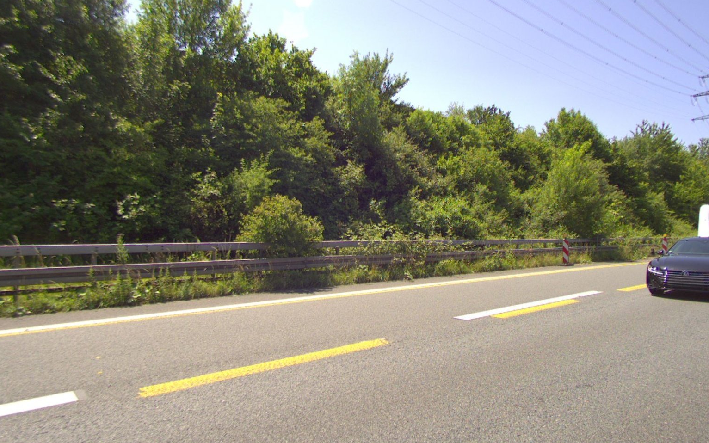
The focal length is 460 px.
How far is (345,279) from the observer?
1302 cm

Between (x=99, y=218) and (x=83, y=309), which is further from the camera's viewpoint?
(x=99, y=218)

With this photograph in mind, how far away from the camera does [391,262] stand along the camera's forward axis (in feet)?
47.9

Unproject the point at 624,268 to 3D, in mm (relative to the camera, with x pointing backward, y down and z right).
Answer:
(-18474, 1823, 10776)

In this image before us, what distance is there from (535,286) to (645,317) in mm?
4634

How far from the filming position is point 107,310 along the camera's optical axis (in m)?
8.60

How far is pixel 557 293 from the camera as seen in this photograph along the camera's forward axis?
1116 cm

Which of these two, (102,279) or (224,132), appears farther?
(224,132)

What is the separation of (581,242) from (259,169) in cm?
2115

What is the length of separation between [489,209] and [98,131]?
16.9m

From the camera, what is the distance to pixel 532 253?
66.7 feet

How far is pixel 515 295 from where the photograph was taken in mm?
10760

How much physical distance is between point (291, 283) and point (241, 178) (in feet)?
15.7

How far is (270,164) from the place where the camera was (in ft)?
54.8

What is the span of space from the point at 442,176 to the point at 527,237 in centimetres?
593

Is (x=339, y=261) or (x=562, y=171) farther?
(x=562, y=171)

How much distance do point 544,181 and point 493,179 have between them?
8.58 meters

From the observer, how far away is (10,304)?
808 cm

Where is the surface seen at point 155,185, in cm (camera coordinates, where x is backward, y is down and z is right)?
(-1459, -111, -637)

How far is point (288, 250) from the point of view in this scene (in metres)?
12.0

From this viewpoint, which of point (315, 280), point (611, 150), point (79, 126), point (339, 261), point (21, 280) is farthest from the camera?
point (611, 150)

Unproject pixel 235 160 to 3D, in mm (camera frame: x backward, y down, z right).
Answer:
(-16698, -2145, -4339)

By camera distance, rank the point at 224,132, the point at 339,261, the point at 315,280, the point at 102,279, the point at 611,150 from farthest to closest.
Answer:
the point at 611,150 > the point at 224,132 > the point at 339,261 > the point at 315,280 > the point at 102,279
